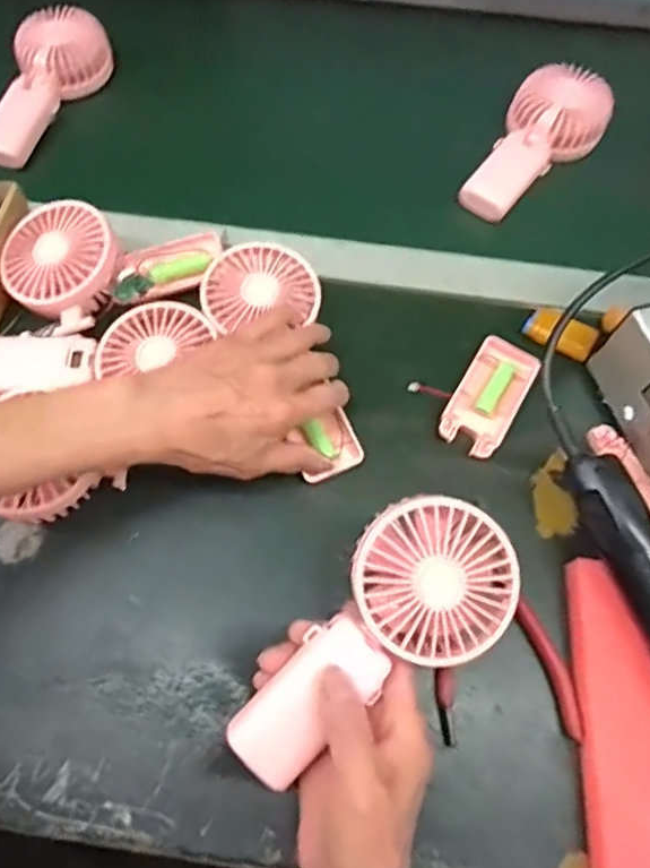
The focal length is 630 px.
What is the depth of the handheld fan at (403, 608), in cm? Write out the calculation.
Edge pixels: (244, 767), (494, 519)
Real span ≈ 19.4 cm
Span in pixels = √((494 - 244)² + (767 - 519)²) = 352 px
Distance = focal length × real span / span in pixels = 630 × 19.4 / 352 = 34.7 cm
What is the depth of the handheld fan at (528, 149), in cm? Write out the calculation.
Edge pixels: (584, 68), (495, 223)
Real span ≈ 16.5 cm
Span in pixels = √((584 - 495)² + (223 - 68)²) = 179 px
Distance = focal length × real span / span in pixels = 630 × 16.5 / 179 = 58.1 cm
